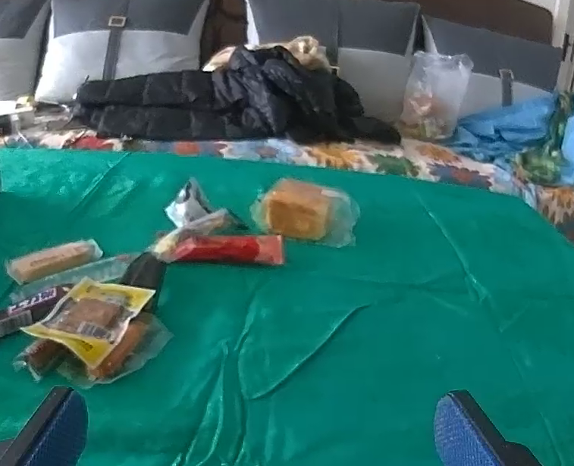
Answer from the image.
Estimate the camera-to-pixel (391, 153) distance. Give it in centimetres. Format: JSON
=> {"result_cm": 121.8}
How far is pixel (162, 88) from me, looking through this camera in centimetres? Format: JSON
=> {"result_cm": 121.5}
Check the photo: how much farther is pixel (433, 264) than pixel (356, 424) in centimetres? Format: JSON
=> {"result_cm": 22.6}
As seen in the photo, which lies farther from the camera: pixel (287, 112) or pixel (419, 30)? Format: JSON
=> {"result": "pixel (419, 30)"}
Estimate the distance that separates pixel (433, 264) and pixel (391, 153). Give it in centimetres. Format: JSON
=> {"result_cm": 73.6}
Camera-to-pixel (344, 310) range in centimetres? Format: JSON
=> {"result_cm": 43.0}
